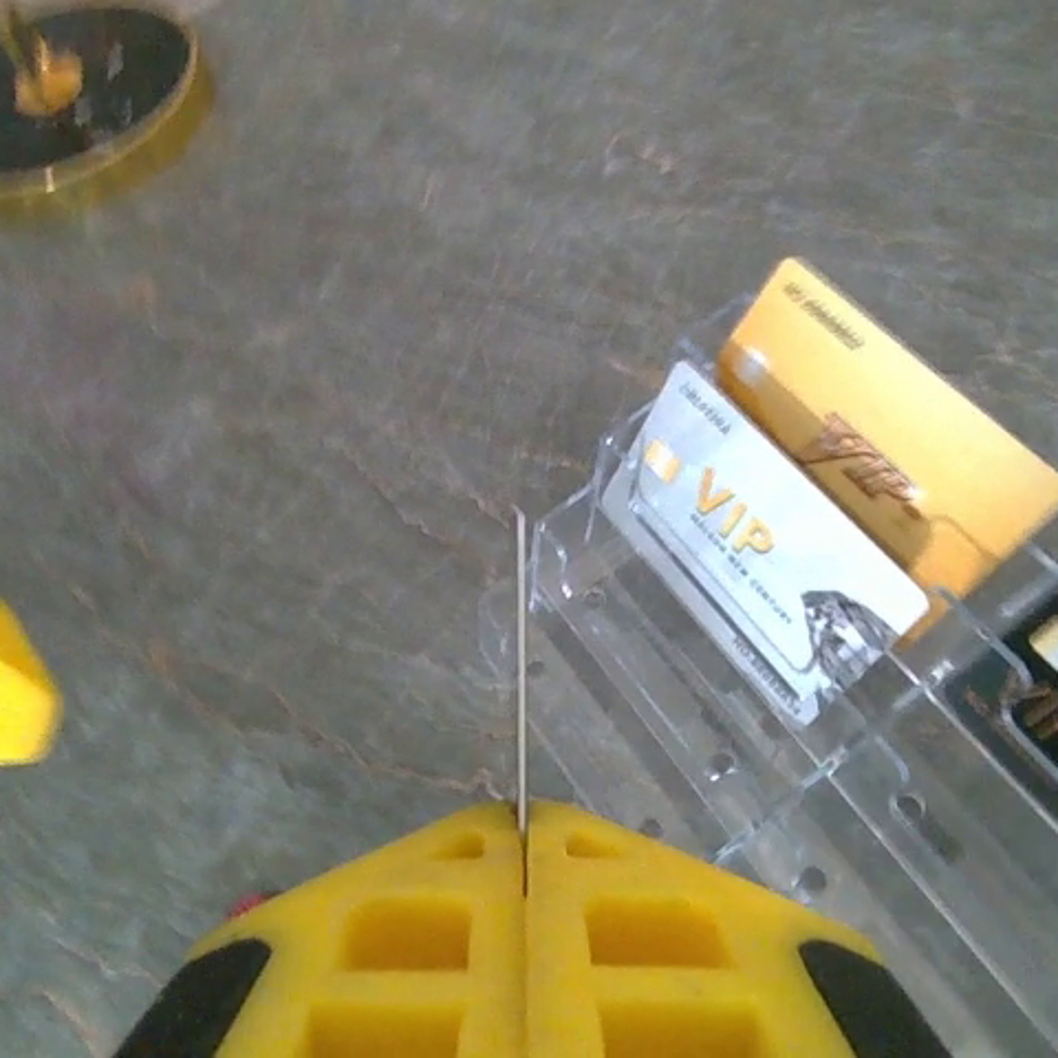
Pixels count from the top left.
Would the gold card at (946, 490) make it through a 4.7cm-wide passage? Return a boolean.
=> True
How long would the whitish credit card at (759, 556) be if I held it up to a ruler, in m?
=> Approximately 0.084m.
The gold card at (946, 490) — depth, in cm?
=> The depth is 19.0cm.
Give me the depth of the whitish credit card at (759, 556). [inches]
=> It's about 8.6in away.
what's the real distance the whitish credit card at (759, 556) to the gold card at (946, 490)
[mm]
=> They're about 47mm apart.
